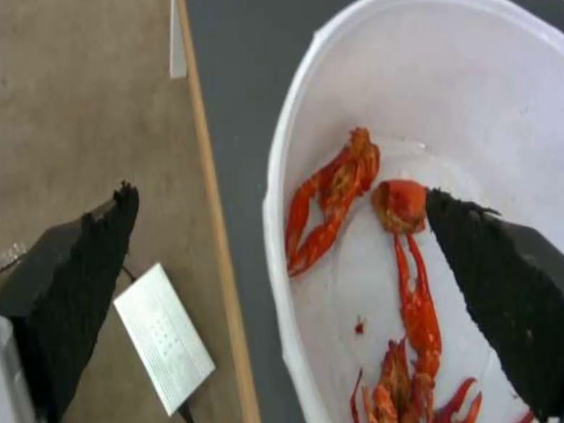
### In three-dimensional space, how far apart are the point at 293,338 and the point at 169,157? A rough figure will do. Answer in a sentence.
The vector from the point at 293,338 to the point at 169,157 has a length of 95 cm.

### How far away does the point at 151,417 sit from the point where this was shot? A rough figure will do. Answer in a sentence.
The camera is separated from the point at 151,417 by 80 cm.

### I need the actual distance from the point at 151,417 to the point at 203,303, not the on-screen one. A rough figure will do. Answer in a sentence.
The real-world distance between the point at 151,417 and the point at 203,303 is approximately 23 cm.

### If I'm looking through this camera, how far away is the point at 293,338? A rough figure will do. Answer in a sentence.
The camera is separated from the point at 293,338 by 13 cm.

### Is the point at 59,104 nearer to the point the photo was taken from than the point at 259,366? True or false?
false

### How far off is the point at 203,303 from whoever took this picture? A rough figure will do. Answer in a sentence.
Measured from the camera, the point at 203,303 is 91 cm away.

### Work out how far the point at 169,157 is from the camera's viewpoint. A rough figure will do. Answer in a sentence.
The distance from the camera to the point at 169,157 is 101 cm.

